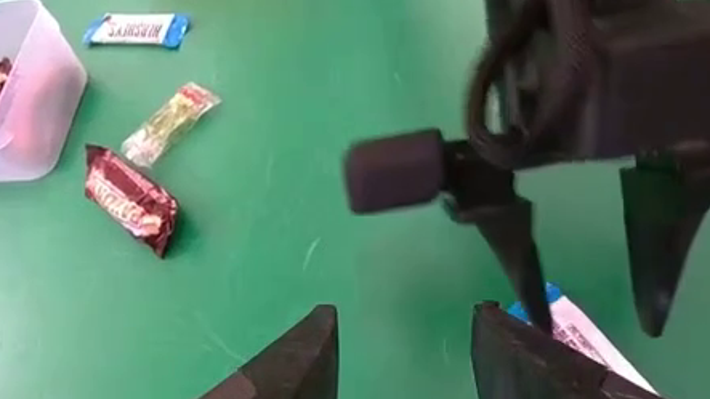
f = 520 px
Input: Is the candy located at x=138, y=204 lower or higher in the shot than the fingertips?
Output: higher
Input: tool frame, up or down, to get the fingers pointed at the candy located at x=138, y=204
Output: down
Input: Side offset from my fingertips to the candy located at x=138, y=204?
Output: left 0.154m
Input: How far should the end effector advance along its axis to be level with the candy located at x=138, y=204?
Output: 0.225m
